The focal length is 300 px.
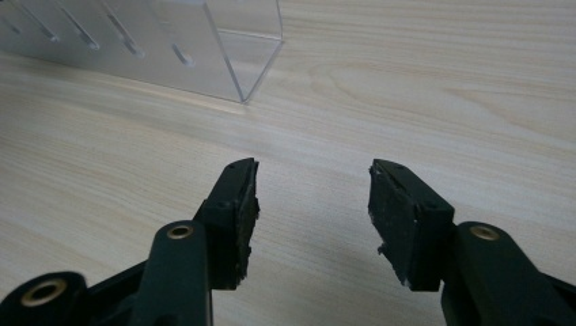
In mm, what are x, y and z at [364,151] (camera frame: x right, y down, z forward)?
(42, -6, 161)

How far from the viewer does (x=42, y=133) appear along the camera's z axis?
0.20 metres

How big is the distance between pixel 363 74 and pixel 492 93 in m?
0.07

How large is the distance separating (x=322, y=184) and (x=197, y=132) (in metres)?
0.09

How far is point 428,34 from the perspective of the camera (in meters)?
0.20

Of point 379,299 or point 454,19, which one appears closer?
point 379,299

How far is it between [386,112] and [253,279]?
0.12 m

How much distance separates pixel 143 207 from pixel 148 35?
9.6cm

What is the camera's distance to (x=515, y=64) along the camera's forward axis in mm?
177

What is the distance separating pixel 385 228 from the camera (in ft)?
0.28

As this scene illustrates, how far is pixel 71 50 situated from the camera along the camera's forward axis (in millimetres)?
216

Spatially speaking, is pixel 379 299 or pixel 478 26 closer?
pixel 379 299

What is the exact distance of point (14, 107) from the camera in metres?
0.22

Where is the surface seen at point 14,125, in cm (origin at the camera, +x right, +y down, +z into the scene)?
(-19.9, -2.7, 21.4)

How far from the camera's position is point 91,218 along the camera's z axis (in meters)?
0.17

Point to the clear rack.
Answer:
(205, 46)

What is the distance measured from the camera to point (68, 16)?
17.8 cm

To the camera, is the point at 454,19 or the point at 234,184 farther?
the point at 454,19
